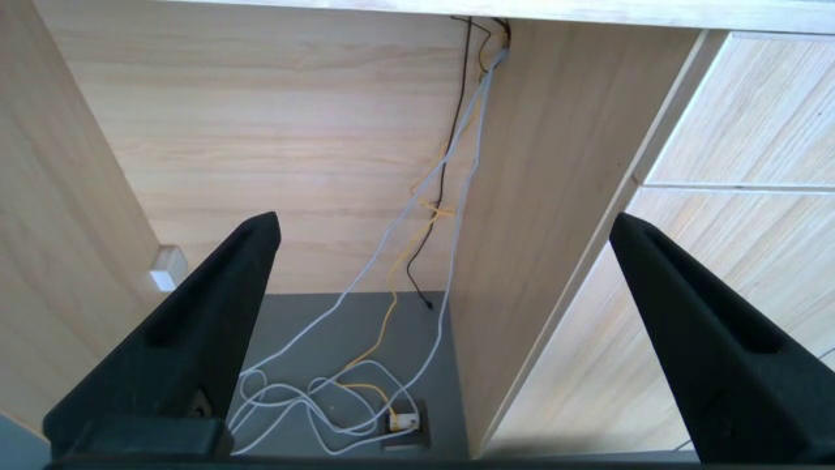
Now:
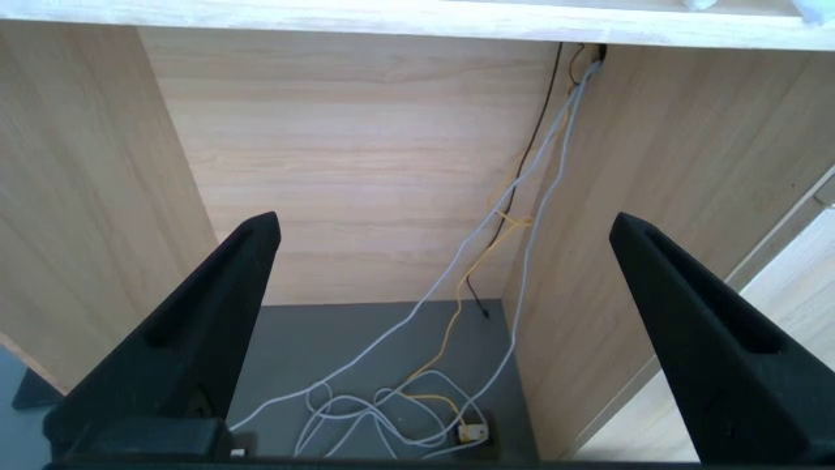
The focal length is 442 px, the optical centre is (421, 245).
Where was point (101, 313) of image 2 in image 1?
out of view
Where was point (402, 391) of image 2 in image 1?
[337, 380]
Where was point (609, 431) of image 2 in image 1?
[515, 419]
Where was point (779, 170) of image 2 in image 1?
[611, 150]
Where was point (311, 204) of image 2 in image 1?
[241, 192]
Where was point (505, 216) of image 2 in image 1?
[431, 205]
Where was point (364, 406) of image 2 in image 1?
[297, 395]
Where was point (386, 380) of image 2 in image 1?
[322, 369]
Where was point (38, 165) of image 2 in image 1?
out of view
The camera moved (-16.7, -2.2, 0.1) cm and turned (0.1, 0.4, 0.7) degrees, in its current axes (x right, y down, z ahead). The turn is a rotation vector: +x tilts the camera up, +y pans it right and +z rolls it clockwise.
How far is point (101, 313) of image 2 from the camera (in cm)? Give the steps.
Match in image 1: out of view, so can't triangulate
Depth ~ 60.4 cm
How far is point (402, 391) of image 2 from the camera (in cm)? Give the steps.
Match in image 1: (337, 380)
Lens distortion: small
With the camera's turn undone = (337, 380) rotated by (-0.1, -0.4, -0.7) degrees = (335, 382)
Disparity in x = 335 - 402 = -67 px
Pixels from centre = 335 - 421 = -86 px
Depth = (focal length * move right - pixels from centre * move ahead) / disparity = (442 * (-16.7) - (-86) * 0.1) / (-67) = (-7381.4 - (-8.6)) / (-67) = -7372.8 / (-67) = 110.0 cm
